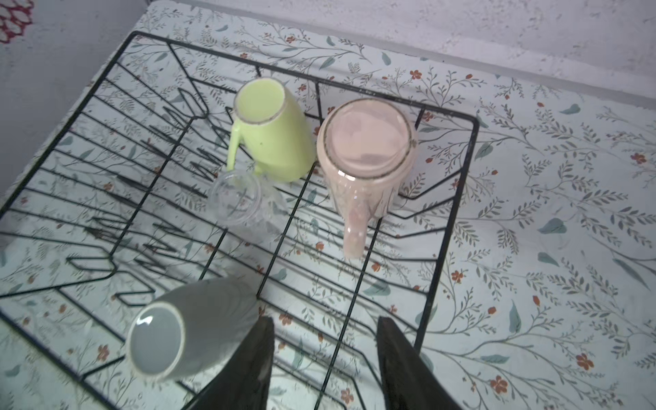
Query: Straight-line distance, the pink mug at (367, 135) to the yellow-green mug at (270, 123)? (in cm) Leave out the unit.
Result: 9.9
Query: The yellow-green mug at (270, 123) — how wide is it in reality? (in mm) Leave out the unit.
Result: 87
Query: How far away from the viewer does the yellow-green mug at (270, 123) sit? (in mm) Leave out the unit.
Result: 227
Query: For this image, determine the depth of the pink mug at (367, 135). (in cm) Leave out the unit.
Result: 19.2
